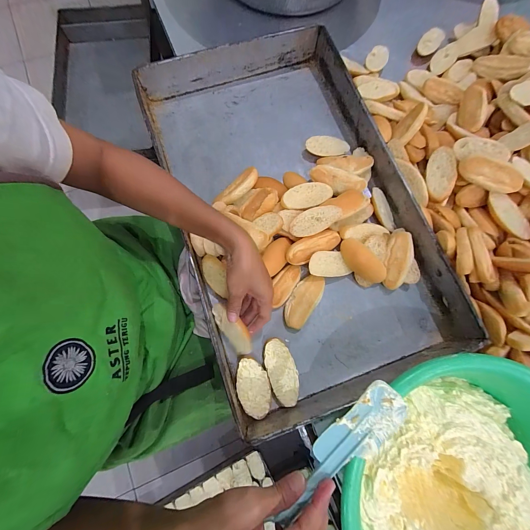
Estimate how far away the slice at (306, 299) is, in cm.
40.5
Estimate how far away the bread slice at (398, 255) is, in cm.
41.1
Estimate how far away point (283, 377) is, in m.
0.367
